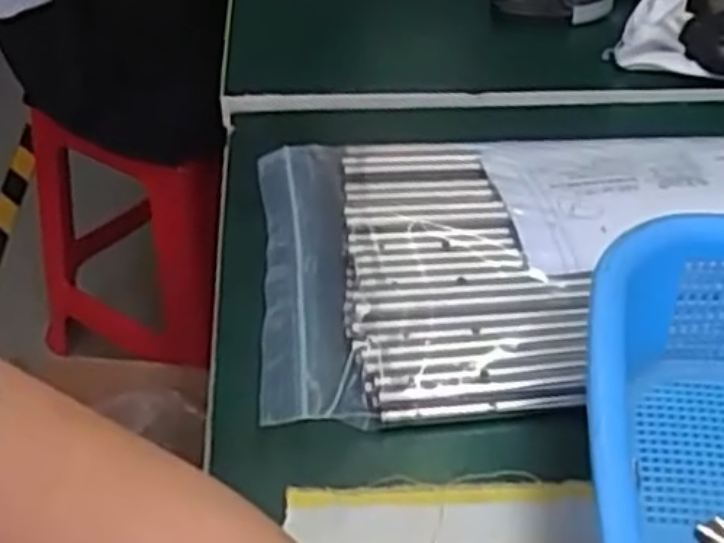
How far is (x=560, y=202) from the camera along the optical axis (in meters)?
0.44

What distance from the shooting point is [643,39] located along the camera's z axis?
0.59 meters

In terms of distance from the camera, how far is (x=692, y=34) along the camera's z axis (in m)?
0.58

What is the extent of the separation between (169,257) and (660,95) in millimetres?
716

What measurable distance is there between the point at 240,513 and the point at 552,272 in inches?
7.40

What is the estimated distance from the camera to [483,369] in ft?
1.25

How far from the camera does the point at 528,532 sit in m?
0.35

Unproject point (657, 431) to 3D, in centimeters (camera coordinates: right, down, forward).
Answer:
(11.5, 6.3, 35.3)

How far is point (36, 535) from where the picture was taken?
27.2cm

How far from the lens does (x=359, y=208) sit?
44.6 cm

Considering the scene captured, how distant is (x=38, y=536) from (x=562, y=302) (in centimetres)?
22.6

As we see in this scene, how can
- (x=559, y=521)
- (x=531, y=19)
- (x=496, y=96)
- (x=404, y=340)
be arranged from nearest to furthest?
(x=559, y=521)
(x=404, y=340)
(x=496, y=96)
(x=531, y=19)

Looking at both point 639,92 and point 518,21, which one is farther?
point 518,21

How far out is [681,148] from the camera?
49.5 centimetres

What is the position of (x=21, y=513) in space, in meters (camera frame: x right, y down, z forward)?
(-0.090, 0.064, 0.273)

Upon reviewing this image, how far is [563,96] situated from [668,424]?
0.28 metres

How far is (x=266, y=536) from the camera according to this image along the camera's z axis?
0.927 ft

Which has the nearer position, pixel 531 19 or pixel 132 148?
pixel 531 19

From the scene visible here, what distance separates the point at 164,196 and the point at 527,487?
0.82m

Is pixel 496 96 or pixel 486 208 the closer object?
pixel 486 208

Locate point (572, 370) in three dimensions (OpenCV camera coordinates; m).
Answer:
(0.088, 0.042, 0.382)

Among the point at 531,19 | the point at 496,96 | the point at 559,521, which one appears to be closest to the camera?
the point at 559,521

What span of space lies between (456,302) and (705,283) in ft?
0.36
